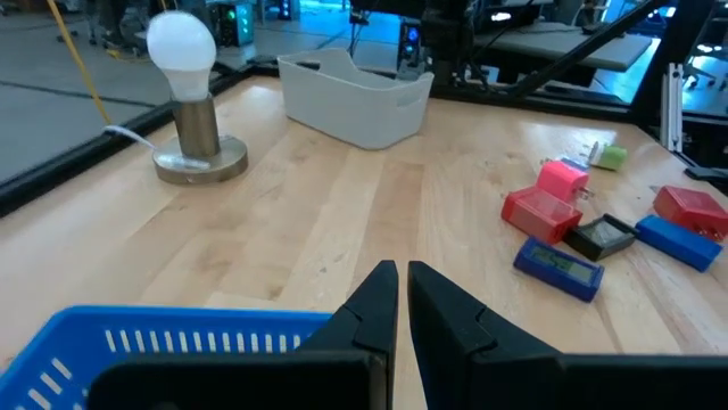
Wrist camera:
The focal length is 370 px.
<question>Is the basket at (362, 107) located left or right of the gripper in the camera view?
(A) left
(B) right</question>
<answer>A</answer>
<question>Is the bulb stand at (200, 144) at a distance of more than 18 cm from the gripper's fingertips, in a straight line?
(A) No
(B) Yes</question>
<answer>B</answer>
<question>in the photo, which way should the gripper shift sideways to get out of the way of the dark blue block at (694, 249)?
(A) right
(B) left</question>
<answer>B</answer>
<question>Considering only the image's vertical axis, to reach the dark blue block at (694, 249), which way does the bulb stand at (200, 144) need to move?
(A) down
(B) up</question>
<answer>A</answer>
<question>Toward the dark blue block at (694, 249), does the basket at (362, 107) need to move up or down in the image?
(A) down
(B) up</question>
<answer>A</answer>
